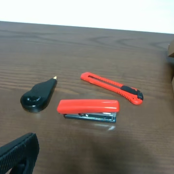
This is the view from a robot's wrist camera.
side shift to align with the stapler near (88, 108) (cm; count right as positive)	-3.4
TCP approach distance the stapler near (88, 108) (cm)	14.4
